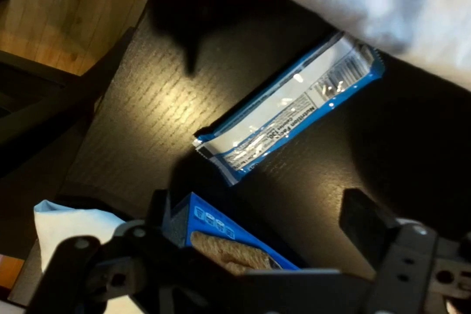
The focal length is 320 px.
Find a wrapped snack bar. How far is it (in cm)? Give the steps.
Location: (289, 108)
Edge pixels: (212, 162), (369, 46)
Size in the image = √((369 - 212)² + (162 - 46)²) = 195 px
Actual size ≈ 13.8 cm
Depth = focal length · actual size / size in the image = 320 · 13.8 / 195 = 22.6 cm
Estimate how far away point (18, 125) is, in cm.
35.2
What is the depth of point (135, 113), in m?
0.253
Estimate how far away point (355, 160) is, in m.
0.270
